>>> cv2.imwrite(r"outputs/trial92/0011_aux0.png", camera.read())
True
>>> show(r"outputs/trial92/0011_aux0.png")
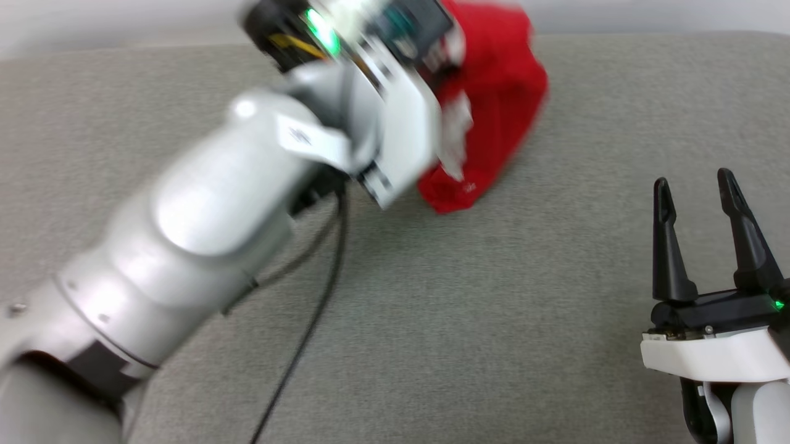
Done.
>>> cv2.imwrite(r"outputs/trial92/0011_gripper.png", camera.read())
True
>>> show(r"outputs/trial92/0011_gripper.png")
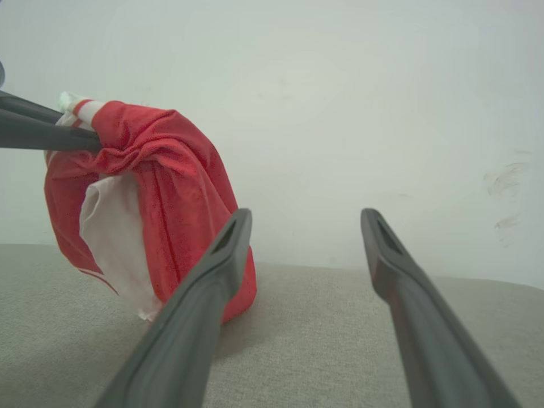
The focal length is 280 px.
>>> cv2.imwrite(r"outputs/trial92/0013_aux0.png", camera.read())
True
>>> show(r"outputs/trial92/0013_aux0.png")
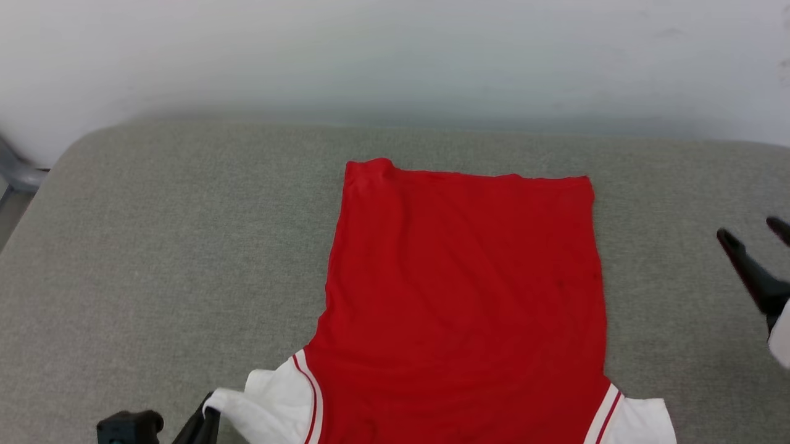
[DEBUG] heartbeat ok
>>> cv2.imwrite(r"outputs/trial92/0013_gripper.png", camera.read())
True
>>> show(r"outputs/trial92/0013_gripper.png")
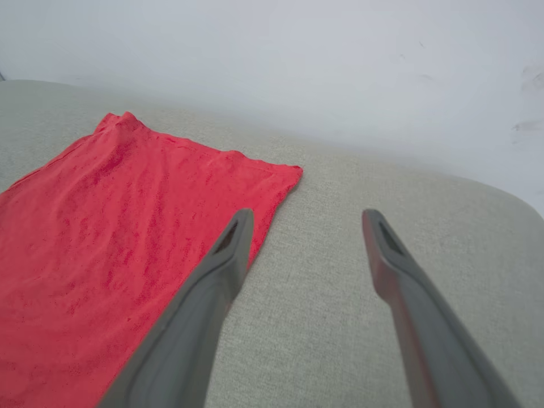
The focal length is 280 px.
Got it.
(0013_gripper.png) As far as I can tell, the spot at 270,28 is 52 centimetres from the camera.
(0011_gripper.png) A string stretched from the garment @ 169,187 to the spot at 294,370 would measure 20 centimetres.
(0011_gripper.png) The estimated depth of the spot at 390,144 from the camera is 52 centimetres.
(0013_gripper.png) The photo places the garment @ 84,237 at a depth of 33 centimetres.
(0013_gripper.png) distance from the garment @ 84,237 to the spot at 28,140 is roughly 25 centimetres
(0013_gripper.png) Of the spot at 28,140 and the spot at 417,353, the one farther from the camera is the spot at 28,140.
